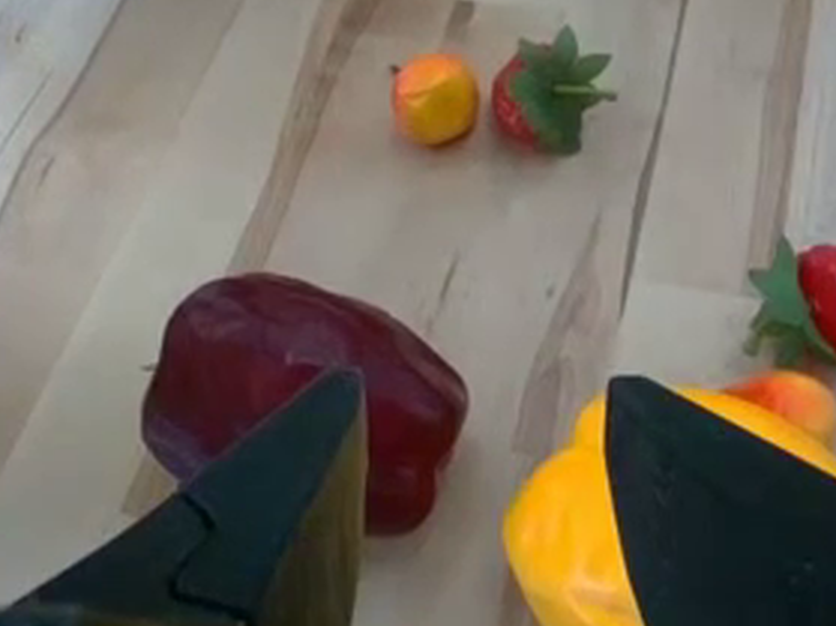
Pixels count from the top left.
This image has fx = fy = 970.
Query: If you walked around to the far side and faced the camera, would the pepper at pixel (259, 327) be on your left or right relative to the small orange fruit at pixel (432, 100)?
Result: Right
Query: Sweeping the pepper at pixel (259, 327) closer to the small orange fruit at pixel (432, 100): fingers go on which side of the pepper at pixel (259, 327), left or right, in the camera view?
Result: Left
Query: Which of the pepper at pixel (259, 327) or the small orange fruit at pixel (432, 100) survives longer if the picture is cropped upward from its bottom?
Result: The small orange fruit
